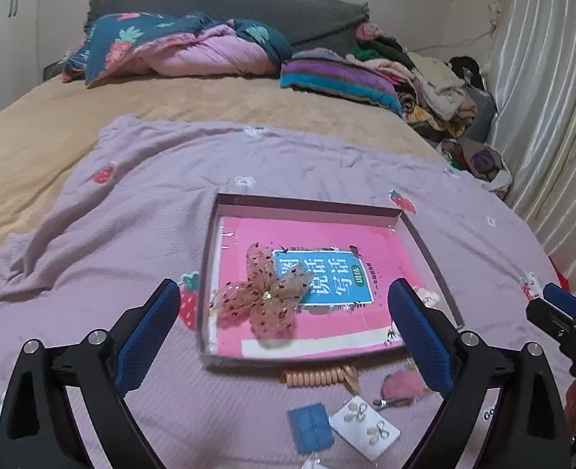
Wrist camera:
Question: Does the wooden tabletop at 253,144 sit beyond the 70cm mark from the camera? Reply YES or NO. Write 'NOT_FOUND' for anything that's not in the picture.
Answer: NOT_FOUND

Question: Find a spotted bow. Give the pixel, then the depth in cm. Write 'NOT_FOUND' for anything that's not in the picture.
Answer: 261,301, 26.2cm

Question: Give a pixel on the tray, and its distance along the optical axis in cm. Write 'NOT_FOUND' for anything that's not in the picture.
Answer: 308,204, 38.8cm

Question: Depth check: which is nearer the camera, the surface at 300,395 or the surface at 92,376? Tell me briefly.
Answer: The surface at 92,376, it seems.

